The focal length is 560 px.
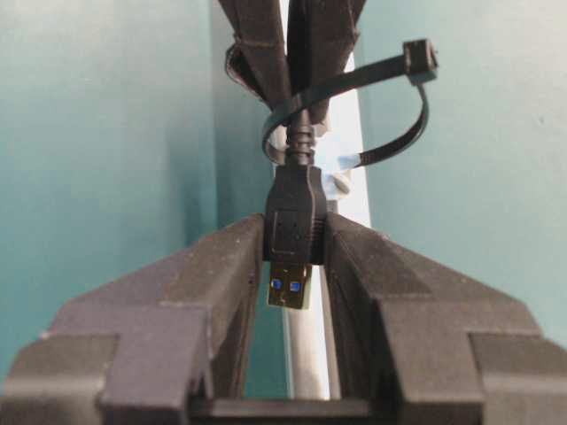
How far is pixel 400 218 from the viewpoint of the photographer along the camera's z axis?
0.696 ft

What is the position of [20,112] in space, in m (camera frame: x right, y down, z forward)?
(-0.097, -0.037, 0.215)

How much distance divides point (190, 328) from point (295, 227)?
84 millimetres

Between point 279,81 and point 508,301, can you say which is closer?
point 508,301

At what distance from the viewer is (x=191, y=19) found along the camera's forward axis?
8.96 inches

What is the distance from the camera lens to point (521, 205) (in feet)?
0.706

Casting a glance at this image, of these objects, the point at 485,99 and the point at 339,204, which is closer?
the point at 339,204

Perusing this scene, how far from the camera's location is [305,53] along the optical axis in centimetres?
15.1

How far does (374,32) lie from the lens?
230 mm

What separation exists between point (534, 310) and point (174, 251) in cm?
13.4

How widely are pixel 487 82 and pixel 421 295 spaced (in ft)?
0.560

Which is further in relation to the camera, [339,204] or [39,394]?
[339,204]

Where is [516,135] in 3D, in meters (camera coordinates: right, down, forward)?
(0.096, -0.029, 0.222)

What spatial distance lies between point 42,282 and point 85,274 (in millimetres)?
15

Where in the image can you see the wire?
(294, 232)

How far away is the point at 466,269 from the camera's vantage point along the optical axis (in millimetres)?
208

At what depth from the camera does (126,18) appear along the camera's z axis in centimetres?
22.6

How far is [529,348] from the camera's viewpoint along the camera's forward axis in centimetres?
7.1
